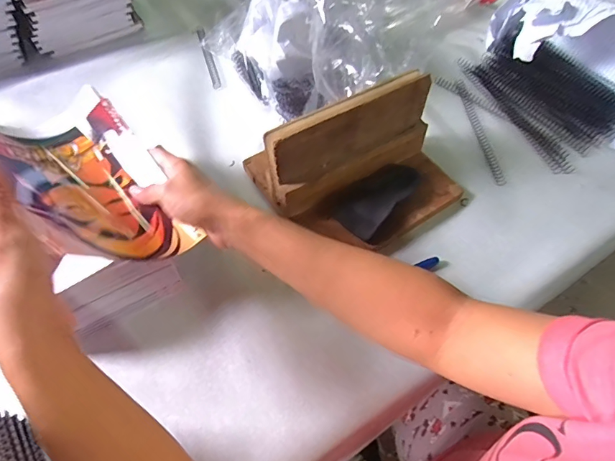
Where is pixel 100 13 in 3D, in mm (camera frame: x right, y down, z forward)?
(-327, -344, 672)

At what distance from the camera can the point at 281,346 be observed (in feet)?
1.396

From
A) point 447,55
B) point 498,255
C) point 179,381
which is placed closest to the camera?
point 179,381

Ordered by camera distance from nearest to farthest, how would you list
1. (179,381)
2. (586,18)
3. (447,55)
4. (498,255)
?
(179,381), (498,255), (586,18), (447,55)

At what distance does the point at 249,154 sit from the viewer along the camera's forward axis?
22.12 inches

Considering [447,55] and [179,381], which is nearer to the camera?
[179,381]

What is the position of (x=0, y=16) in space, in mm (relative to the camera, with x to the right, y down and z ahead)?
(-442, -309, 618)

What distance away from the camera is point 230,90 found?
2.078 feet

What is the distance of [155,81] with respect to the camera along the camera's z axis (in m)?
0.663

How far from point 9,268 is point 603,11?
2.351 feet

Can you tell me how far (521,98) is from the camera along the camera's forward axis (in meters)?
0.617

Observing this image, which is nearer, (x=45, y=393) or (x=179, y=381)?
(x=45, y=393)

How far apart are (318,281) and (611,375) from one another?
208 mm

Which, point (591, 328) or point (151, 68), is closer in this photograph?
point (591, 328)

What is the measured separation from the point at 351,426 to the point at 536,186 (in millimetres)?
383

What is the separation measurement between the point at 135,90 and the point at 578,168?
0.654 meters

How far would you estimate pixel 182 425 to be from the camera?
0.389 m

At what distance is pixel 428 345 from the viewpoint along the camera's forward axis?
1.076 feet

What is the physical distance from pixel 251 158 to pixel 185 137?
0.383ft

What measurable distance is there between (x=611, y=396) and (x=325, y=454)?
9.80 inches

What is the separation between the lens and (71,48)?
68.4cm

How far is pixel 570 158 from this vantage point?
0.553m

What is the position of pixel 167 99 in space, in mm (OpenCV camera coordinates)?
(-212, -200, 643)
